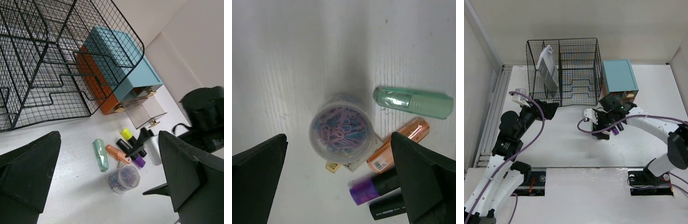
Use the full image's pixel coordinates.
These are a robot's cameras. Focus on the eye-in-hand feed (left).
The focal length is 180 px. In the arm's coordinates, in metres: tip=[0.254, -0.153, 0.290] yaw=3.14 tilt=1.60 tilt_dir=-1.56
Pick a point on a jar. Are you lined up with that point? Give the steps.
Jar: at (124, 177)
Spot straight below the gripper: (27, 210)
Offset right in the picture ≈ 0.187 m
Offset up in the picture ≈ 0.084 m
Picture right, in the arm's axes = (cos(yaw), sin(yaw)) = (cos(3.14), sin(3.14)) = (-1.000, 0.002)
Picture up, in the arm's axes = (-sin(yaw), cos(yaw)) = (-0.002, -1.000)
Move = offset right × picture right + offset up × picture up = 0.187 × (-1.000, 0.002) + 0.084 × (-0.002, -1.000) = (-0.187, -0.084) m
New position = tip + move = (0.254, -0.153) + (-0.187, -0.084) = (0.067, -0.237) m
Length of the move = √((-0.187)² + (-0.084)²) = 0.205 m
Lined up (within 0.02 m)? 0.205 ≥ 0.02, so no
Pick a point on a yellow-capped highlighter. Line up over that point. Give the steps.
Yellow-capped highlighter: at (126, 134)
Spot straight below the gripper: (27, 210)
Offset right in the picture ≈ 0.224 m
Offset up in the picture ≈ 0.239 m
Picture right, in the arm's axes = (cos(yaw), sin(yaw)) = (cos(3.14), sin(3.14)) = (-1.000, 0.002)
Picture up, in the arm's axes = (-sin(yaw), cos(yaw)) = (-0.002, -1.000)
Move = offset right × picture right + offset up × picture up = 0.224 × (-1.000, 0.002) + 0.239 × (-0.002, -1.000) = (-0.224, -0.239) m
New position = tip + move = (0.254, -0.153) + (-0.224, -0.239) = (0.030, -0.392) m
Length of the move = √((-0.224)² + (-0.239)²) = 0.328 m
Lined up before moving (within 0.02 m)? 0.328 ≥ 0.02, so no
